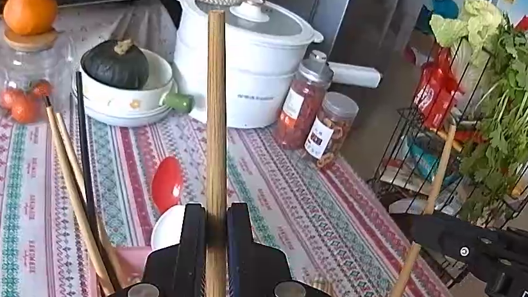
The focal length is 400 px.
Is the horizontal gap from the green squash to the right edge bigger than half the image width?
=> yes
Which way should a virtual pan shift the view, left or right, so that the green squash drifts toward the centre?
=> left
